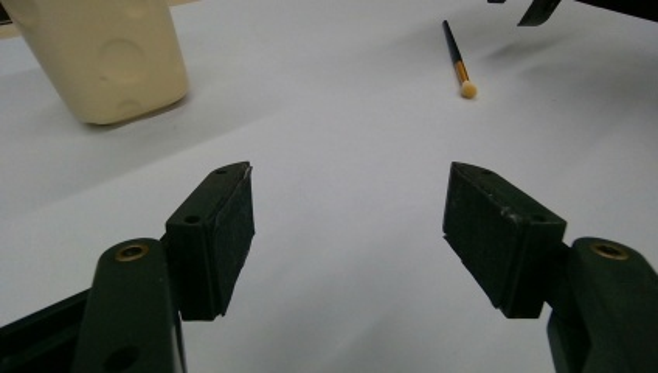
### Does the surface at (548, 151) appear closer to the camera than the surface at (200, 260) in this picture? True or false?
False

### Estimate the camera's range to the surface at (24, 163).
I'd estimate 21.0 cm.

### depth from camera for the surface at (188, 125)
Somewhere near 24.5 cm.

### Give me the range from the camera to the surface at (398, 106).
I'd estimate 27.3 cm.

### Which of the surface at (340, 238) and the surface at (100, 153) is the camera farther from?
The surface at (100, 153) is more distant.

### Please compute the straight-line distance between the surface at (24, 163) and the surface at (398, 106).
Best guess: 26.1 cm.

